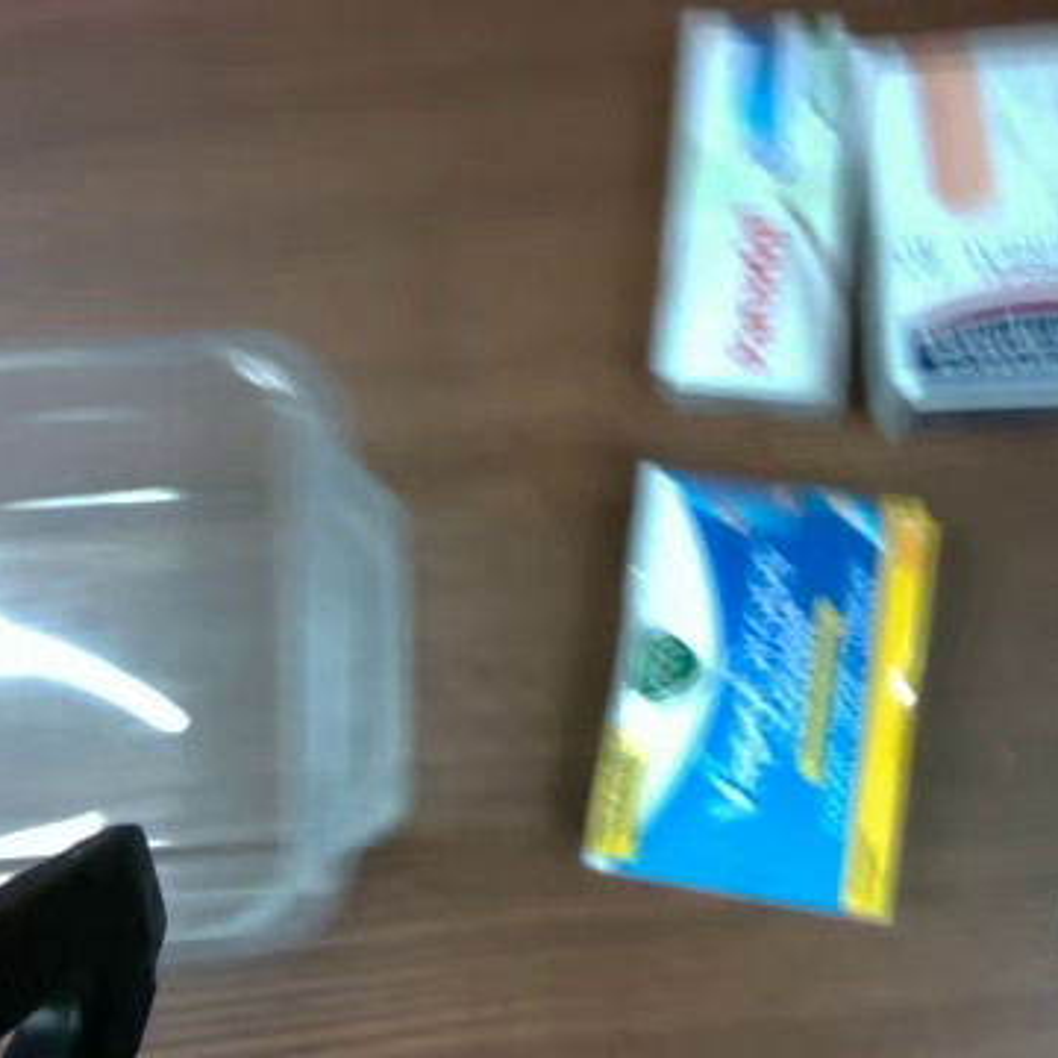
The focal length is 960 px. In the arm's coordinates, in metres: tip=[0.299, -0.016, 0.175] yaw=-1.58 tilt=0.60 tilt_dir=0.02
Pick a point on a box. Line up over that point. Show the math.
Box: at (750, 792)
Where the gripper would land: (654, 758)
Offset right in the image ≈ 0.026 m
Offset up in the image ≈ -0.009 m
Image right, in the arm's axes = (cos(yaw), sin(yaw)) = (cos(-1.58), sin(-1.58)) = (-0.009, -1.000)
Image up, in the arm's axes = (-sin(yaw), cos(yaw)) = (1.000, -0.009)
Move = offset right * image right + offset up * image up = 0.026 * (-0.009, -1.000) + (-0.009) * (1.000, -0.009) = (-0.009, -0.026) m
New position = tip + move = (0.299, -0.016) + (-0.009, -0.026) = (0.290, -0.042) m
Distance to move = sqrt((-0.009)^2 + (-0.026)^2) = 0.028 m
Lined up to begin with (within 0.02 m)? 0.028 >= 0.02, so no
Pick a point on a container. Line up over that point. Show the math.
Container: at (57, 571)
Where the gripper would land: (654, 758)
Offset right in the image ≈ -0.190 m
Offset up in the image ≈ 0.053 m
Image right, in the arm's axes = (cos(yaw), sin(yaw)) = (cos(-1.58), sin(-1.58)) = (-0.009, -1.000)
Image up, in the arm's axes = (-sin(yaw), cos(yaw)) = (1.000, -0.009)
Move = offset right * image right + offset up * image up = -0.190 * (-0.009, -1.000) + 0.053 * (1.000, -0.009) = (0.055, 0.190) m
New position = tip + move = (0.299, -0.016) + (0.055, 0.190) = (0.354, 0.174) m
Distance to move = sqrt(0.055^2 + 0.190^2) = 0.198 m
Lined up to begin with (within 0.02 m)? 0.198 >= 0.02, so no
